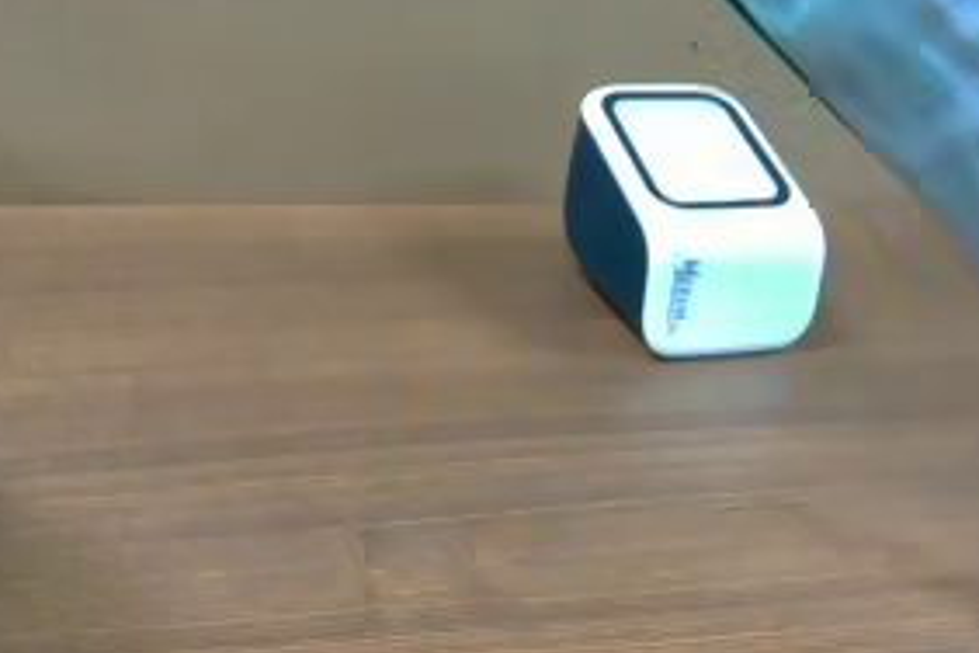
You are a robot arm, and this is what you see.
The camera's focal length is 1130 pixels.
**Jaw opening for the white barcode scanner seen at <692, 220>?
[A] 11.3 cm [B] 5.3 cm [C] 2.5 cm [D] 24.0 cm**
[A]

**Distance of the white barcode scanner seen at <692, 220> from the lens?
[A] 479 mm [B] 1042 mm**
[A]

